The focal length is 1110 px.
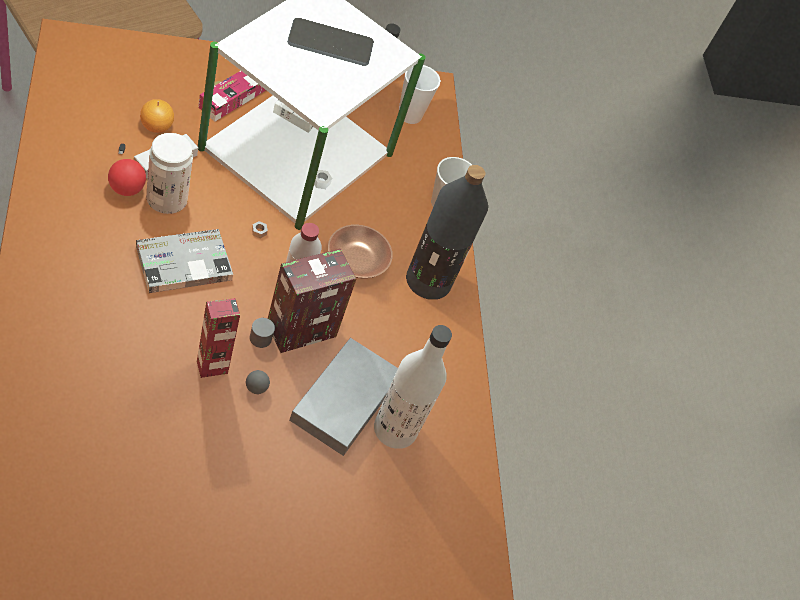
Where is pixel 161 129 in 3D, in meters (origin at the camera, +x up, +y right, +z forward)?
(0.320, -0.448, 2.091)

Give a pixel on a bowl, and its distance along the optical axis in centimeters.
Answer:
(362,249), 206.9 centimeters

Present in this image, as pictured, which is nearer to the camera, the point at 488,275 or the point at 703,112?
the point at 488,275

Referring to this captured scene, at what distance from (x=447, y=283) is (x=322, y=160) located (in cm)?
36.7

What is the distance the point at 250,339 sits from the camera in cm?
190.3

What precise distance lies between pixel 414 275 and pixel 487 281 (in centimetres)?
131.4

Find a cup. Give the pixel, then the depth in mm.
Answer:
(421, 93), 2201 mm

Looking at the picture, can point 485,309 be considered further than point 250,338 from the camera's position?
Yes

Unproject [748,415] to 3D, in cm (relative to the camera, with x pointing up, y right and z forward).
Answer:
(-33.8, 101.9, 325.7)

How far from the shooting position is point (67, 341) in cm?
182.6

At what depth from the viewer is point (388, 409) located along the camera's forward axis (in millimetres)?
1787

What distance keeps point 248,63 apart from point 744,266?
219.6 centimetres

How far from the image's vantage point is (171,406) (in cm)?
180.3

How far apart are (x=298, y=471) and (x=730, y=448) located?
1778mm

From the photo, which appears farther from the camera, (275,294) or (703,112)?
(703,112)

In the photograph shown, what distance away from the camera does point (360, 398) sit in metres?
1.854

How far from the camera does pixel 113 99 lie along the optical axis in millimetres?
2139

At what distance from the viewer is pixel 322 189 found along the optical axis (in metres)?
2.118

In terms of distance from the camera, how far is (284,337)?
1.867m
